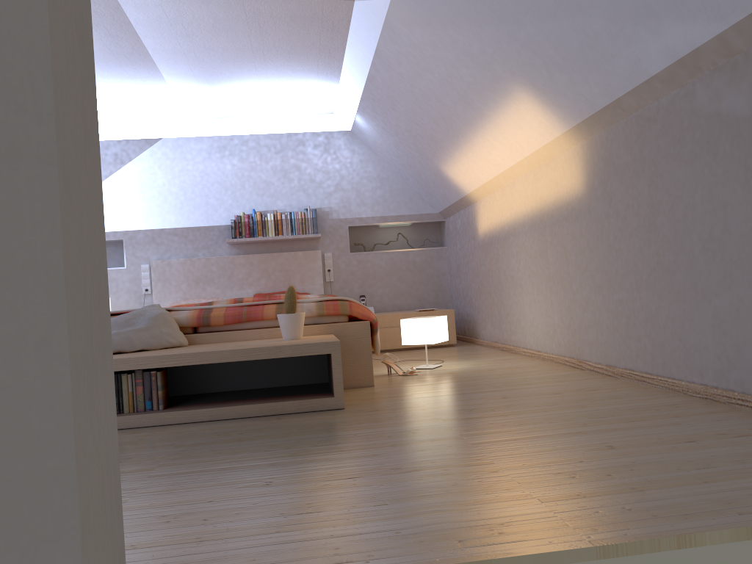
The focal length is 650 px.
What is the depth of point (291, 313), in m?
3.245
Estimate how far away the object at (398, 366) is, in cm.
400.2
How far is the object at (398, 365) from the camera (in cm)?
410.3
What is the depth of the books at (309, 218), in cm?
647.6
